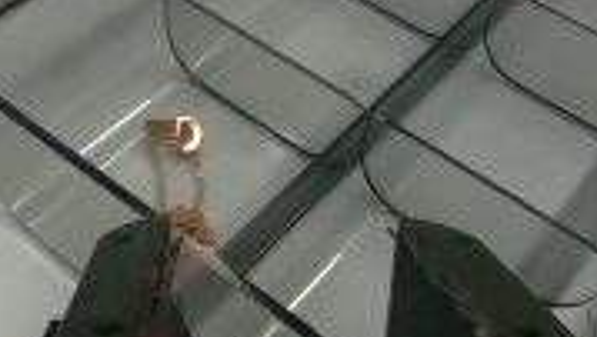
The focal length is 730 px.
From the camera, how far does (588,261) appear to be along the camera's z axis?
5.75 inches

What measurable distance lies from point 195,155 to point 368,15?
0.073 meters

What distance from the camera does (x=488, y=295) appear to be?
0.082m

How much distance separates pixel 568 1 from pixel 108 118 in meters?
0.141

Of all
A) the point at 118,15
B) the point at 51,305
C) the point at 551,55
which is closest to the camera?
the point at 51,305

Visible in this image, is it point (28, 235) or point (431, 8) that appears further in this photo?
point (431, 8)

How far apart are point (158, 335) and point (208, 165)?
0.336ft

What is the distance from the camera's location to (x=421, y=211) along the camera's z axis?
0.551 ft

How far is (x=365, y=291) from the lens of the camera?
0.524ft

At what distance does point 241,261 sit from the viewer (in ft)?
0.475

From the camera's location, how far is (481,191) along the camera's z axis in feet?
0.501

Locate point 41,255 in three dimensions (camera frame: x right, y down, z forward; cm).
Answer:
(-5.8, 1.9, 15.6)

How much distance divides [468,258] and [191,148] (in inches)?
3.97

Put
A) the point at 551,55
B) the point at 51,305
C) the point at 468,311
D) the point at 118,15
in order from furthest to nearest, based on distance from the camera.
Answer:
the point at 551,55, the point at 118,15, the point at 51,305, the point at 468,311

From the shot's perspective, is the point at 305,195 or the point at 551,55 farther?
the point at 551,55

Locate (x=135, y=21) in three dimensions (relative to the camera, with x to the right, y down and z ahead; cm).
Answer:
(-4.0, -3.5, 17.7)

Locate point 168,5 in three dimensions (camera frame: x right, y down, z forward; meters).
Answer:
(-0.032, -0.040, 0.181)

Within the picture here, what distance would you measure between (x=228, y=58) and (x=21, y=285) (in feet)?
0.238

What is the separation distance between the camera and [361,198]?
6.77 inches

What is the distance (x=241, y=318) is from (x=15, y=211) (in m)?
0.071

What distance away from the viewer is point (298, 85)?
0.553 ft

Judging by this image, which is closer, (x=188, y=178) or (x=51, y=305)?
(x=51, y=305)

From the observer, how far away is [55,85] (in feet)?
0.535
